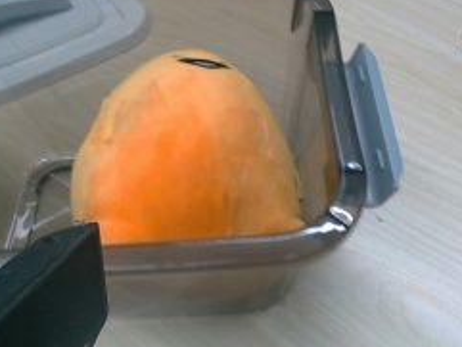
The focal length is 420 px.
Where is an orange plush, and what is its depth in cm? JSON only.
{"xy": [184, 175], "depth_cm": 18.3}
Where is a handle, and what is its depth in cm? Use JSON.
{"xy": [367, 89], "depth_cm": 20.6}
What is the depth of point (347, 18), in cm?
40.2
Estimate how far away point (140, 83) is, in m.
0.201
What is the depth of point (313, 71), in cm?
19.7
